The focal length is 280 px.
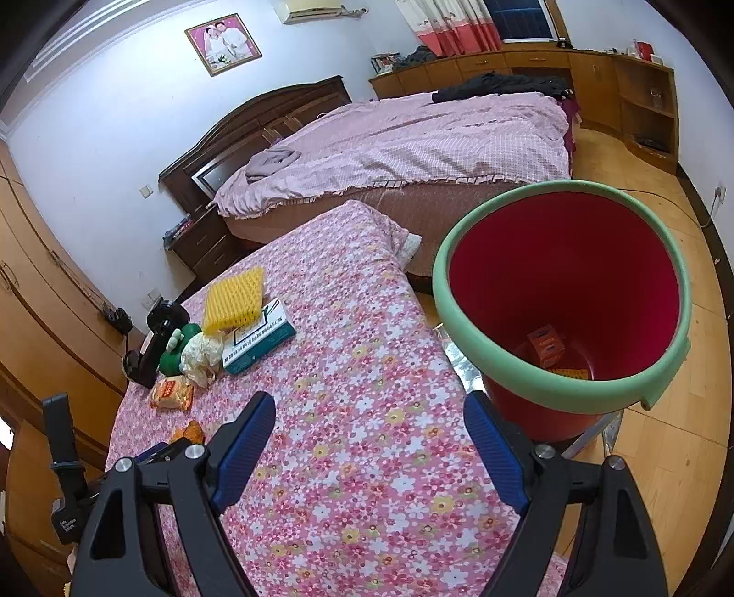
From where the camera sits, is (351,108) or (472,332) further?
(351,108)

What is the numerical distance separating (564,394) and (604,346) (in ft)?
0.892

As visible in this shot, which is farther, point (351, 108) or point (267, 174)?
point (351, 108)

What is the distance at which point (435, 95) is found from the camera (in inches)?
45.96

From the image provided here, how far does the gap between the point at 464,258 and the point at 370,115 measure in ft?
6.279

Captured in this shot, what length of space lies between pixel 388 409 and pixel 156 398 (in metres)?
0.322

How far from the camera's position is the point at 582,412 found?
13.0 cm

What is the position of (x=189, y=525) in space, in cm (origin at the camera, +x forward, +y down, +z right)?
(4.2, 4.8, -4.2)

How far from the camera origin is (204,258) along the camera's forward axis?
1673mm

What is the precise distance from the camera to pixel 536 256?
0.976 ft

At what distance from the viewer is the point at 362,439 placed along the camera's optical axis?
0.180 meters

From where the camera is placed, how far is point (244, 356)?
0.273 metres

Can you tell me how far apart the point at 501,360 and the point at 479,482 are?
0.074 m

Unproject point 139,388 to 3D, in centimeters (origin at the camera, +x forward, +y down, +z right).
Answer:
(37.9, 12.7, -42.0)

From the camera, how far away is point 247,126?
179.9cm

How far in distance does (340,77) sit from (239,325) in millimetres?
3210

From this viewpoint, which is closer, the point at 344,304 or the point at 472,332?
the point at 472,332

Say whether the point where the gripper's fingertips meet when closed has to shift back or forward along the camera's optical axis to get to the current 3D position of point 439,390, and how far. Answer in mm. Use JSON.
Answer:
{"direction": "forward", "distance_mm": 55}

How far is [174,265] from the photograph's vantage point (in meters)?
1.786

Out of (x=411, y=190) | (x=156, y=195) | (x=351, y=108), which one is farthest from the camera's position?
(x=351, y=108)

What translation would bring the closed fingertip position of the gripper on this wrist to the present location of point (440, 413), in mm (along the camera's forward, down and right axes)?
(43, 25, 46)

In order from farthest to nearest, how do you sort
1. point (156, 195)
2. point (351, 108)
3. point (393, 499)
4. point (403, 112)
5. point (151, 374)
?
point (351, 108) > point (156, 195) > point (403, 112) > point (151, 374) > point (393, 499)

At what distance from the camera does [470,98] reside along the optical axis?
105.0cm

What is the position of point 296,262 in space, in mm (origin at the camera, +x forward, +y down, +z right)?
(385, -79, -102)

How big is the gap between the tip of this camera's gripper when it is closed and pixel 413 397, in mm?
68

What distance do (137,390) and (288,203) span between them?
928mm

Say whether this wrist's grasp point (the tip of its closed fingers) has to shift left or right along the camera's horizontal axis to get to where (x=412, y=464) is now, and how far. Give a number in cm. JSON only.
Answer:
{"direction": "right", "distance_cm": 2.6}
